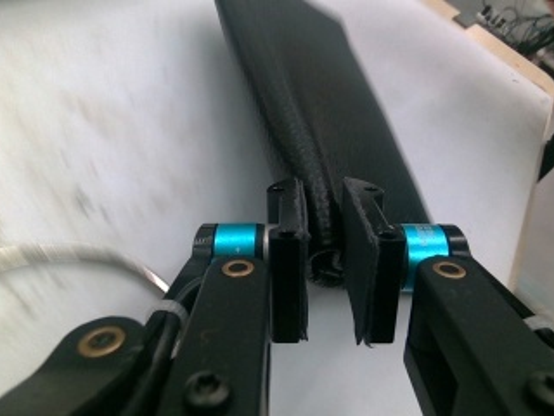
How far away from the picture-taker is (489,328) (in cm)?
5.6

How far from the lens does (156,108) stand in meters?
0.18

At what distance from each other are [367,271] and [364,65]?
0.22 metres

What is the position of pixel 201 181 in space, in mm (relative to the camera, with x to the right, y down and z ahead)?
(-32, -12, 162)

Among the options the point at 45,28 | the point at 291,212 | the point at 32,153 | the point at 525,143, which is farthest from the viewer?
the point at 525,143

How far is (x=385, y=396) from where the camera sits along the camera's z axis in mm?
134

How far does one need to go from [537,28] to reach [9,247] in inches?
110.68

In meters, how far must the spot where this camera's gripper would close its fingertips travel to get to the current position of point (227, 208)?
0.06

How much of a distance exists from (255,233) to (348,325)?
0.258 ft

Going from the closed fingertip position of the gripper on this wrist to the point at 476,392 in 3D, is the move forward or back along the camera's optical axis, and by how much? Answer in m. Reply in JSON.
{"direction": "back", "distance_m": 0.063}

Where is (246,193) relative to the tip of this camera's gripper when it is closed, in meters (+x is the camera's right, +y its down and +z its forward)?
(-0.027, -0.014, 0.053)

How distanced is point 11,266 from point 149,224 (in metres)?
0.04

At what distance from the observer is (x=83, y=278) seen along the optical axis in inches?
4.92

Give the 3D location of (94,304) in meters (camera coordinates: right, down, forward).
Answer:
(-0.058, 0.031, 0.121)

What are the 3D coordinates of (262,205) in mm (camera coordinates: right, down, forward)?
(-6, -1, 165)

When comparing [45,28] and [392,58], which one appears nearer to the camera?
[45,28]

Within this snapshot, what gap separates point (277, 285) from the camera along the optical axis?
8.2cm

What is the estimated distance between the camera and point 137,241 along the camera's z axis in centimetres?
13.8

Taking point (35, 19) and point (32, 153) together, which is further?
point (35, 19)

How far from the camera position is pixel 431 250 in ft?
0.27

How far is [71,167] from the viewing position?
0.15 metres

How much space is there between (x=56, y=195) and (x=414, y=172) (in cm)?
17.6

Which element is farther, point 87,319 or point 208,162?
point 208,162

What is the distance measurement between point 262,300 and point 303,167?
0.07 meters

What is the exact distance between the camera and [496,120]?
0.923ft

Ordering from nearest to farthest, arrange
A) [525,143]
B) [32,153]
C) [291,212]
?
1. [291,212]
2. [32,153]
3. [525,143]

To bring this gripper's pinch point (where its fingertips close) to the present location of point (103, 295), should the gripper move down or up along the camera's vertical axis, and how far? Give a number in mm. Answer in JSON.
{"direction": "down", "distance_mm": 21}
